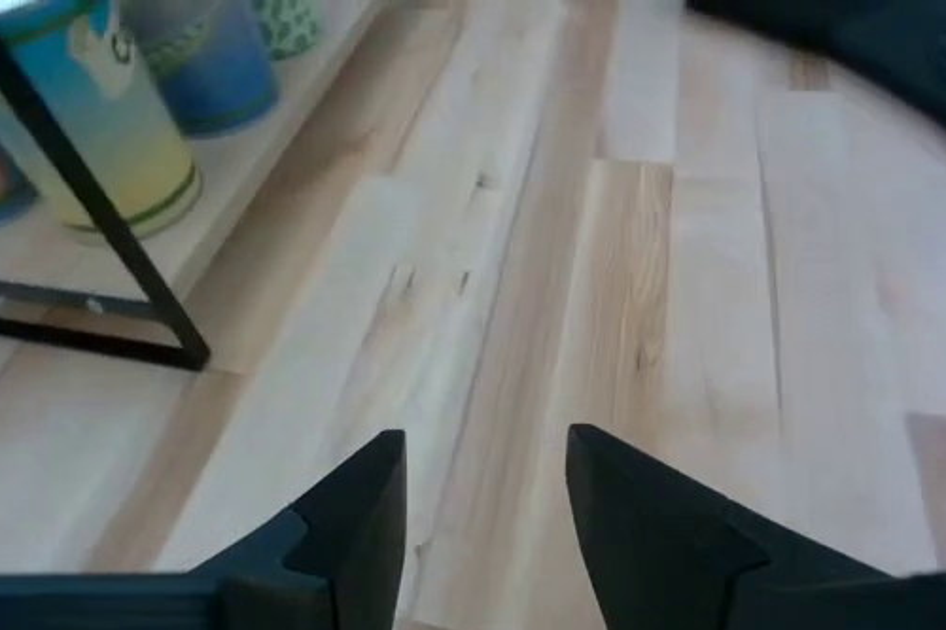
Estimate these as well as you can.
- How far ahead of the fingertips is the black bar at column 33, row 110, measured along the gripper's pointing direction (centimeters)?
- The black bar at column 33, row 110 is 9.8 centimeters ahead.
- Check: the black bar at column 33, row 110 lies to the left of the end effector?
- yes
